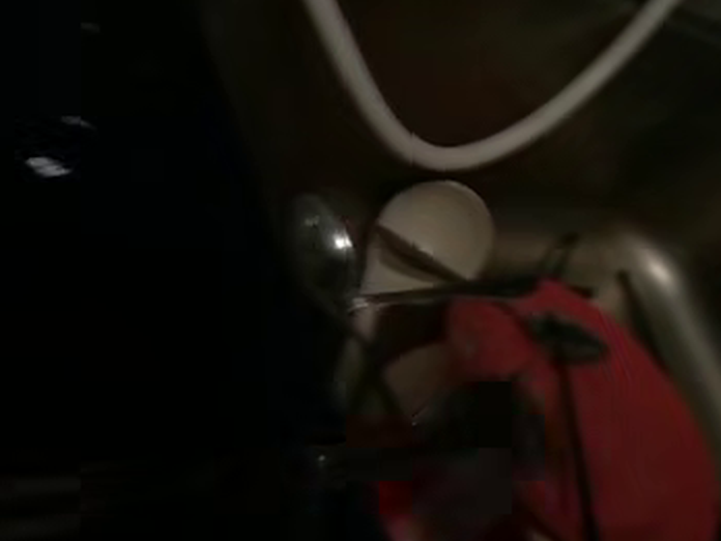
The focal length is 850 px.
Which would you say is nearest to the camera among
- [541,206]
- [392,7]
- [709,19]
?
[392,7]

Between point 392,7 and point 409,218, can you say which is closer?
point 392,7

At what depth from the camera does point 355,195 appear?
430 mm

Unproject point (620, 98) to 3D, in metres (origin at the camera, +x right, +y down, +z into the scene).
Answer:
(0.140, -0.093, 0.449)

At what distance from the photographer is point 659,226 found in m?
0.571

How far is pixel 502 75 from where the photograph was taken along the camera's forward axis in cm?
39.9

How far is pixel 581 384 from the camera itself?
47.0 cm

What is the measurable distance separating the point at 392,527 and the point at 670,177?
0.306m

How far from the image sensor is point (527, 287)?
19.00 inches

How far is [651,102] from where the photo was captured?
45.8 cm

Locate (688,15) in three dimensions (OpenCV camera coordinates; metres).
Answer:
(0.162, -0.127, 0.412)

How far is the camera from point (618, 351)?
490 millimetres

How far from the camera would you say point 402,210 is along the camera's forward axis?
1.472 ft

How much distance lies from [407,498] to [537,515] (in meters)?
0.081

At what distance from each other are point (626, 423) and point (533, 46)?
8.73 inches

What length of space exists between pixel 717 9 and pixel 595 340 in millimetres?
192

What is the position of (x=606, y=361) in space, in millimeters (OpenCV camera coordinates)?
(145, 54, 485)

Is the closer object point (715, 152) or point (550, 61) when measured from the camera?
point (550, 61)

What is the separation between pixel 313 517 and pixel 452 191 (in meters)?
0.362

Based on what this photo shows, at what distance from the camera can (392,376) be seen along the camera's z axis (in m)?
0.417

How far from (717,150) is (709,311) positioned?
119 millimetres

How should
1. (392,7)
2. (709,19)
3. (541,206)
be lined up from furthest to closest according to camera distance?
(541,206), (709,19), (392,7)

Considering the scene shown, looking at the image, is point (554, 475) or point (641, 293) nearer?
point (554, 475)
